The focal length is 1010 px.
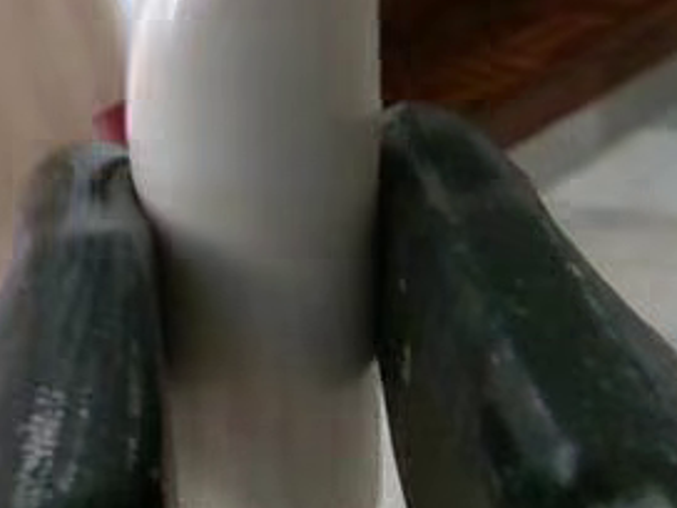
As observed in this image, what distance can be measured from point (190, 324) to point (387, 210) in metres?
0.019

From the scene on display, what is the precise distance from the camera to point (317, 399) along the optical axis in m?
0.092

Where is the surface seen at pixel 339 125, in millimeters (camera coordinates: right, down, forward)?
(0, -10, 78)

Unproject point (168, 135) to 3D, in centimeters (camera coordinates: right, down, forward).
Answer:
(-1.3, -0.9, 7.6)

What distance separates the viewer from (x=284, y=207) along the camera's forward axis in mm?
79

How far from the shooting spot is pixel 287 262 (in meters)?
0.082

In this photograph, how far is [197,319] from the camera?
0.085m

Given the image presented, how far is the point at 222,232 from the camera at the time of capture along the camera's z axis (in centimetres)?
8.0

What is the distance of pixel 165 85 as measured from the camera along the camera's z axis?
0.074 m

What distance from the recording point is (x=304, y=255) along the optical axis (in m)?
0.082

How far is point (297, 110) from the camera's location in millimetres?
75

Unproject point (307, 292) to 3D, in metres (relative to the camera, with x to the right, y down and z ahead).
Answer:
(-0.003, 0.003, 0.084)

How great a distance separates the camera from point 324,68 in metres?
0.075
